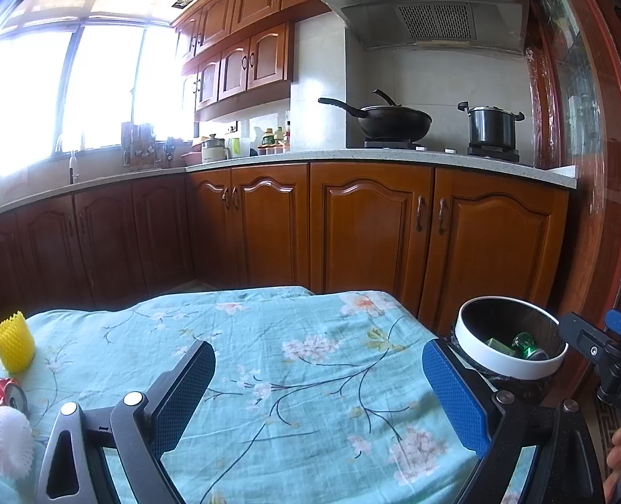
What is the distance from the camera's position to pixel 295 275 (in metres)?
1.137

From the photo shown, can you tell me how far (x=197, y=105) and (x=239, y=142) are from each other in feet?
2.013

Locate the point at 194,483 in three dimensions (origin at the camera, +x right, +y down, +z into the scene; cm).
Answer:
(-10.0, 18.9, 14.7)

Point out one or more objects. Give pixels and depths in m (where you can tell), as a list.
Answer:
- wok [384, 120]: 0.935 m
- pot [490, 129]: 0.760 m
- floral teal tablecloth [297, 382]: 0.282 m
- white foam net [9, 440]
- yellow foam net [14, 344]
- crushed green can [525, 344]: 0.328 m

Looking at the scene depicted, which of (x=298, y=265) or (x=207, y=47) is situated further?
(x=207, y=47)

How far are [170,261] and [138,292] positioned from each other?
26.5 centimetres

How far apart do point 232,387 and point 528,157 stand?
4.849 feet

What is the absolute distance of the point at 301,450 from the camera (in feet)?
0.629

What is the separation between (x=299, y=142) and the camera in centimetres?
131.7

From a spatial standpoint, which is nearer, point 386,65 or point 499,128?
point 499,128

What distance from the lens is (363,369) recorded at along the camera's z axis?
29.7cm

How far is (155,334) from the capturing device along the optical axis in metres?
0.361

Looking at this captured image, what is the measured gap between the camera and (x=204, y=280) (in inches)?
60.79

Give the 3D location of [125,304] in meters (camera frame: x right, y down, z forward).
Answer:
(-1.016, 0.272, 1.217)

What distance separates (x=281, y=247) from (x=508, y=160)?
3.194 feet

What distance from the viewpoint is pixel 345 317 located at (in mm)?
420

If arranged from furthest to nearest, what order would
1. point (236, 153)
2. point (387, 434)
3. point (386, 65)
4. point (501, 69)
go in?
point (236, 153), point (386, 65), point (501, 69), point (387, 434)

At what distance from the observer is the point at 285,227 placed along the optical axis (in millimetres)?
1104
